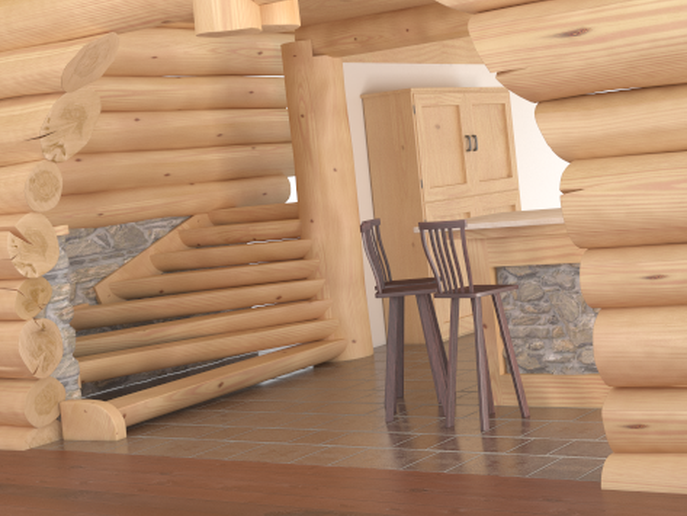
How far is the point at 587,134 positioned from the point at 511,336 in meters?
2.61

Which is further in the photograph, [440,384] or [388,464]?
[440,384]

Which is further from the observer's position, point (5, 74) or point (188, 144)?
point (188, 144)

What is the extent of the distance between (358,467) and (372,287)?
4.95 metres

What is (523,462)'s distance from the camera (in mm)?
7121

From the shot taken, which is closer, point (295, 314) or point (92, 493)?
point (92, 493)

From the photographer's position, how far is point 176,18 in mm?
8154

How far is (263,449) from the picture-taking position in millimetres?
8297

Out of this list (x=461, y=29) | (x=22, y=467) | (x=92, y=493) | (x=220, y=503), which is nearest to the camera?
(x=220, y=503)

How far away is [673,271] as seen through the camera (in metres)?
6.11

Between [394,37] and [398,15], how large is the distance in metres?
0.20

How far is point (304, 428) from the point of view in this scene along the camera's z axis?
348 inches

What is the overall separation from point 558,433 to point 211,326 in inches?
164

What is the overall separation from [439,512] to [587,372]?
243cm

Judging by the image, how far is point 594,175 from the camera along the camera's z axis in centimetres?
632

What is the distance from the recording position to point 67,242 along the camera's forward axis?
441 inches

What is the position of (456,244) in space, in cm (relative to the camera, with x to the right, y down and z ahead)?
(110, -13, 1253)

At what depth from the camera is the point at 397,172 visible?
12.2m

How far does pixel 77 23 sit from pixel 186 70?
3.68 metres

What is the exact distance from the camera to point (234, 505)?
6992mm

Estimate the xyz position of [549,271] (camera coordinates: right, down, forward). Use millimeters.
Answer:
(1373, 89, 8531)

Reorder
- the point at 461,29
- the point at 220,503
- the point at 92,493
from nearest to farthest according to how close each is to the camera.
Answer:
the point at 220,503 < the point at 92,493 < the point at 461,29

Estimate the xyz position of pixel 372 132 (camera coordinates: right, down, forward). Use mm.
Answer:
(278, -1195, 12306)
